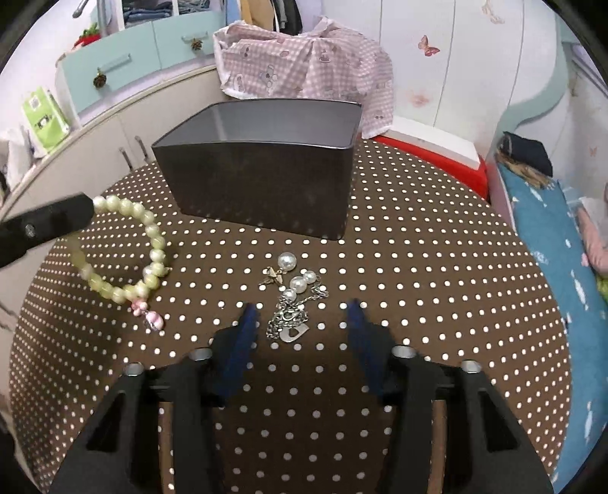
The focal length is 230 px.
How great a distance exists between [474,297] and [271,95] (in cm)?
82.7

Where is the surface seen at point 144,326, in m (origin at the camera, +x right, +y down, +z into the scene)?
(-0.101, 0.047, 0.125)

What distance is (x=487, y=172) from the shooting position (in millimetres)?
965

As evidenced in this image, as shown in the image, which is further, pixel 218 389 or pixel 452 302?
pixel 452 302

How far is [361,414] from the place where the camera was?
0.305ft

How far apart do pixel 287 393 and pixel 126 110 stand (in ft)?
2.885

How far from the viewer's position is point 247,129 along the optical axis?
13.0 cm

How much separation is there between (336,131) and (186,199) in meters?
0.127

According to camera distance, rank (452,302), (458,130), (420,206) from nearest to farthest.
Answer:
(452,302)
(420,206)
(458,130)

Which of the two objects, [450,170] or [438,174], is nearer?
[438,174]

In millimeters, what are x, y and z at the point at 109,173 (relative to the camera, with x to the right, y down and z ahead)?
(-629, -266, 555)

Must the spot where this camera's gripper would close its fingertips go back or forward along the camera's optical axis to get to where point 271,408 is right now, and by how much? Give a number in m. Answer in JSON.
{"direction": "back", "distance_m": 0.032}

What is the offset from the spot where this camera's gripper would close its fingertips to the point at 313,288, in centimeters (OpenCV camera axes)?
(0.7, -1.6, 0.8)

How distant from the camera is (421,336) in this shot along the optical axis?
11.5cm

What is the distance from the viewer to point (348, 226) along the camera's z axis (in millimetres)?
169

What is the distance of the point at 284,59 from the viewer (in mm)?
575

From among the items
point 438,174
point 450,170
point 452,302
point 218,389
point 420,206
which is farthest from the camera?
point 450,170

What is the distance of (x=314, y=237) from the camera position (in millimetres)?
164

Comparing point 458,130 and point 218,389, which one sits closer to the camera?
point 218,389

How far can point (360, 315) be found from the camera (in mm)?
102

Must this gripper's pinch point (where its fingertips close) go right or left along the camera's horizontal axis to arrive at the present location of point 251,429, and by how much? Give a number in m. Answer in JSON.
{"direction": "left", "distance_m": 0.025}

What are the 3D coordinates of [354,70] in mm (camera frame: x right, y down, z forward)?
(224, -742, 720)

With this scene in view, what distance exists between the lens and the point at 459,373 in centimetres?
6.1

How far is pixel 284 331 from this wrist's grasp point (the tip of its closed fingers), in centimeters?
1.3

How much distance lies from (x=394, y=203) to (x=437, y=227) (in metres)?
0.042

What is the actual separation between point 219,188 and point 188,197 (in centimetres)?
3.7

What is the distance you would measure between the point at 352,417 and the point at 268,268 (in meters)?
0.098
